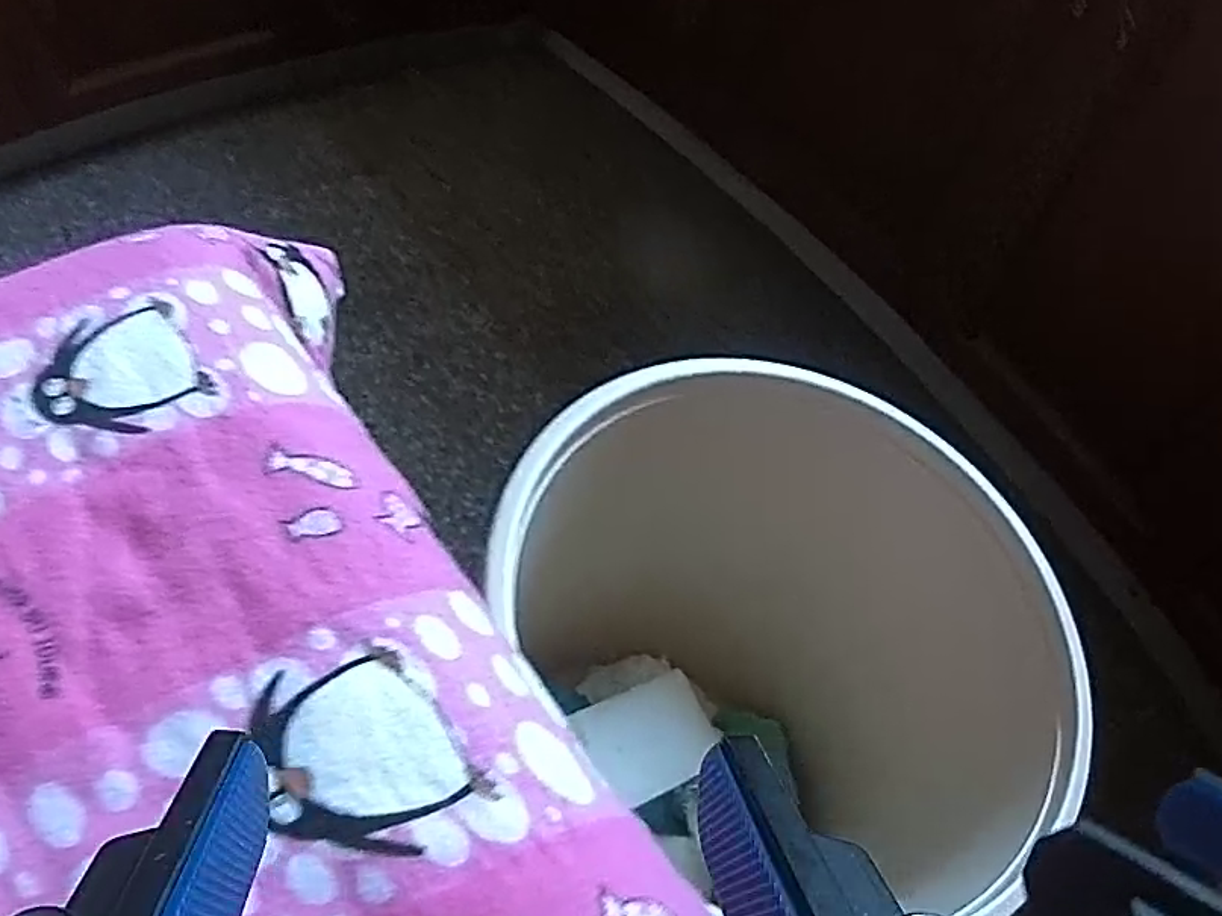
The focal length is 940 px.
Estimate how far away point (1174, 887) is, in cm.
10.9
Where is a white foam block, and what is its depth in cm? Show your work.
Location: (648, 736)
Endpoints: (625, 693), (675, 787)
Size in the image = √((675 - 625)² + (787 - 693)²) = 106 px
Actual size ≈ 6.0 cm
Distance from the camera = focal length · actual size / size in the image = 940 · 6.0 / 106 = 53.2 cm
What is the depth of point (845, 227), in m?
1.081
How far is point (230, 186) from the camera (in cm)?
115.8
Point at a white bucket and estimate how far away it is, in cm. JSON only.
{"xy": [759, 524], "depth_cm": 47.5}
